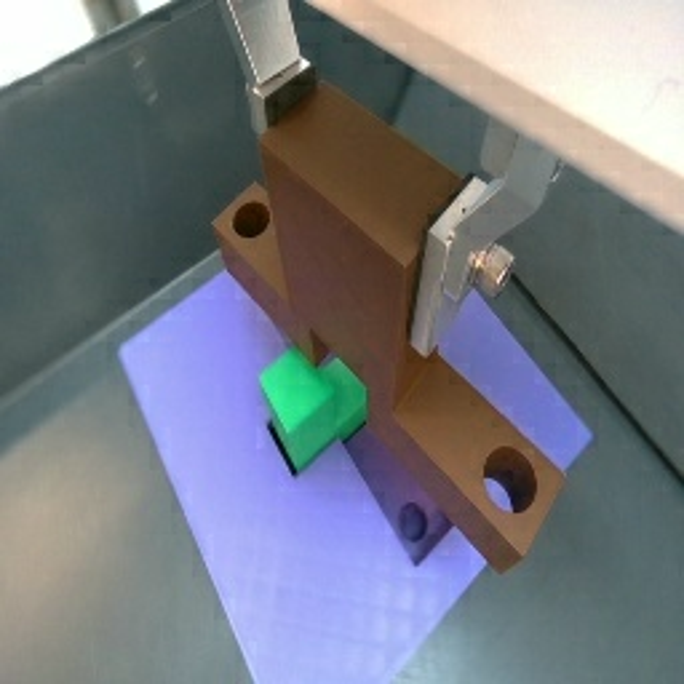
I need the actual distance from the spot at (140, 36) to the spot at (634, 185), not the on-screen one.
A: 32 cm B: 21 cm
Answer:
A
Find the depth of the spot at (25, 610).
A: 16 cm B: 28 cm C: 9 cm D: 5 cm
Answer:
B
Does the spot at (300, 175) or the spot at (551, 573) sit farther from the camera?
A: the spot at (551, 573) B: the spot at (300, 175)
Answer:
A
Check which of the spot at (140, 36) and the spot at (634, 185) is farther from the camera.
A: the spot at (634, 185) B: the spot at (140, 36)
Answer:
B
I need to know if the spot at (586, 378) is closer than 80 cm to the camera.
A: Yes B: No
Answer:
A
